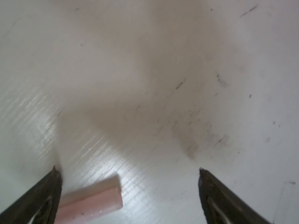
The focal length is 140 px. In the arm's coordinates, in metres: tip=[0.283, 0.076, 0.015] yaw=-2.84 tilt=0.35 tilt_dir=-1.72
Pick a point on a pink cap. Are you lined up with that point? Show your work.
Pink cap: pixel (90, 201)
Going straight down, the gripper lands at: (126, 170)
Error right in the picture ≈ -0.028 m
Error up in the picture ≈ -0.022 m
Picture right, in the arm's axes = (cos(yaw), sin(yaw)) = (cos(-2.84), sin(-2.84)) = (-0.955, -0.297)
Picture up, in the arm's axes = (-sin(yaw), cos(yaw)) = (0.297, -0.955)
Move = error right * picture right + error up * picture up = -0.028 * (-0.955, -0.297) + (-0.022) * (0.297, -0.955) = (0.020, 0.029) m
New position = tip + move = (0.283, 0.076) + (0.020, 0.029) = (0.303, 0.105) m
Distance to move = sqrt(0.020^2 + 0.029^2) = 0.035 m
Lined up (within 0.02 m)? 0.035 >= 0.02, so no
